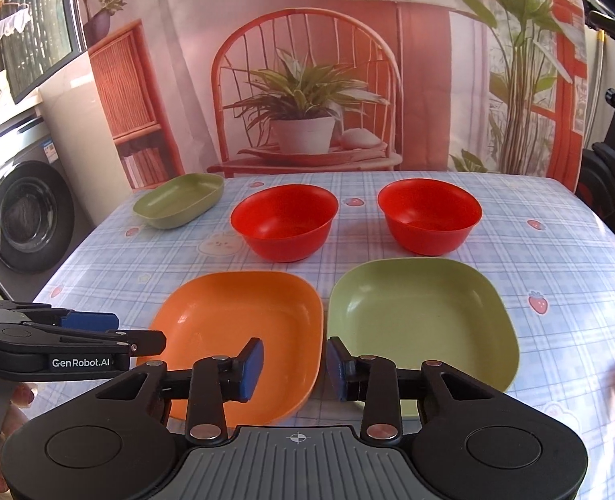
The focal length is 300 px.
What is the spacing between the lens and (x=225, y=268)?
1.124ft

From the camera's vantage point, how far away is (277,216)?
1.241 ft

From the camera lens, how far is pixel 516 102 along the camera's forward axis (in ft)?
1.671

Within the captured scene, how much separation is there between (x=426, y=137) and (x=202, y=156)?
54.6 cm

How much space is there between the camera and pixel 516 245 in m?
0.317

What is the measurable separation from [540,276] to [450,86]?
1.539 ft

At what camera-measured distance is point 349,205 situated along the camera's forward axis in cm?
42.5

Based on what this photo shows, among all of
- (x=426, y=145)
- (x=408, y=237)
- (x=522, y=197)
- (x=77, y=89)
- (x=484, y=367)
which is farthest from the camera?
(x=77, y=89)

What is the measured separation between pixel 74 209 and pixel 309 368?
1556mm

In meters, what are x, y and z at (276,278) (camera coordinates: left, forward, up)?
(0.028, 0.270, -0.026)

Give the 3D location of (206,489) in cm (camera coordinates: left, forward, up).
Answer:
(1.7, 3.7, -4.0)

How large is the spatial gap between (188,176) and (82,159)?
41.53 inches

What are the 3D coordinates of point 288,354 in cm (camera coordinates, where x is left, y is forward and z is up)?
(1.5, 23.3, -8.4)

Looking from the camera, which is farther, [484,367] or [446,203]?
[446,203]

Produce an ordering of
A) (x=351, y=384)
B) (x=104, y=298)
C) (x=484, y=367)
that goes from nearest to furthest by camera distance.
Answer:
1. (x=351, y=384)
2. (x=484, y=367)
3. (x=104, y=298)

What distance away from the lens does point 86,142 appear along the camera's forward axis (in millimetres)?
1036

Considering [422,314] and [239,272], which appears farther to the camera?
[239,272]

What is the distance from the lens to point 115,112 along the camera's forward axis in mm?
634

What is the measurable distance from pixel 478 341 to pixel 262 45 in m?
0.639

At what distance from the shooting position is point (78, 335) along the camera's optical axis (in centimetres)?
12.5

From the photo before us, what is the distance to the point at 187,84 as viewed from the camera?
1.938 feet

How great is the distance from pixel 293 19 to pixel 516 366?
660mm

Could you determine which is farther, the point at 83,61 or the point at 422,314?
the point at 83,61
